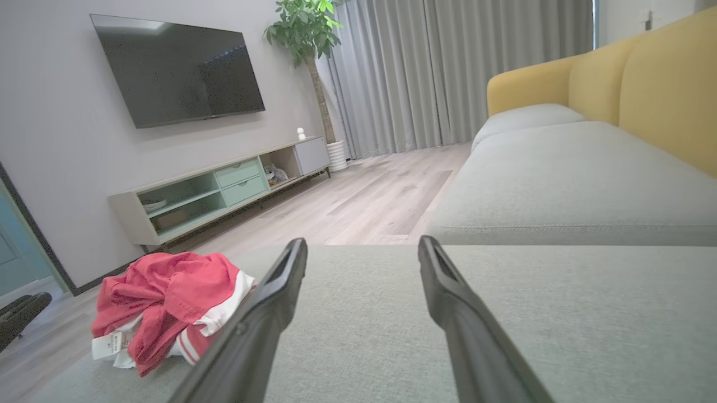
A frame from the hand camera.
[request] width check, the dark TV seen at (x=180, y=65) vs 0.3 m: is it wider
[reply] yes
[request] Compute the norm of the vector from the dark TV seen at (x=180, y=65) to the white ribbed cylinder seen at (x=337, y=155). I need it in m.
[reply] The dark TV seen at (x=180, y=65) and the white ribbed cylinder seen at (x=337, y=155) sit about 1.77 m from each other.
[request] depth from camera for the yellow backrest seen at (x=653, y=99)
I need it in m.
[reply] The distance between the lens and the yellow backrest seen at (x=653, y=99) is 0.83 m.
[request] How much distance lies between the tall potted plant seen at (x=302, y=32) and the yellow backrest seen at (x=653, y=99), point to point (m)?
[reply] A straight line from the tall potted plant seen at (x=302, y=32) to the yellow backrest seen at (x=653, y=99) would be 3.04 m long.
